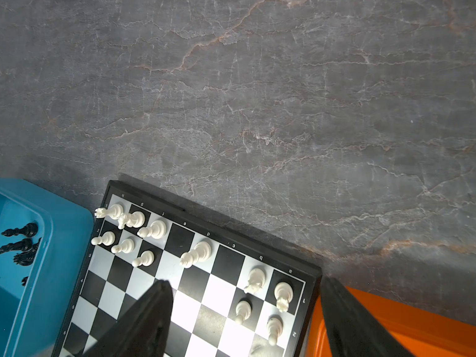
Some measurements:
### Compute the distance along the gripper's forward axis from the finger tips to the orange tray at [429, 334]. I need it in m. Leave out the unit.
0.023

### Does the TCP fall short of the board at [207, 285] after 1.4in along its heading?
Yes.

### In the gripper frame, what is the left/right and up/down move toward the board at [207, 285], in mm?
left 39, down 120

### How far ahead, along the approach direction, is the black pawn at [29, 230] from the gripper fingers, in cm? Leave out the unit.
17.8

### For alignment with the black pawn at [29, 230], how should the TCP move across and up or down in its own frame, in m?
left 0.318, down 0.124

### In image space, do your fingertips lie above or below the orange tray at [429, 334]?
Above.

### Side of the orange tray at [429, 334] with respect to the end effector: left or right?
right

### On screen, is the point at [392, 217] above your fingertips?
Yes.

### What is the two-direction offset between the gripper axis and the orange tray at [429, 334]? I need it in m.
right 0.138, down 0.083

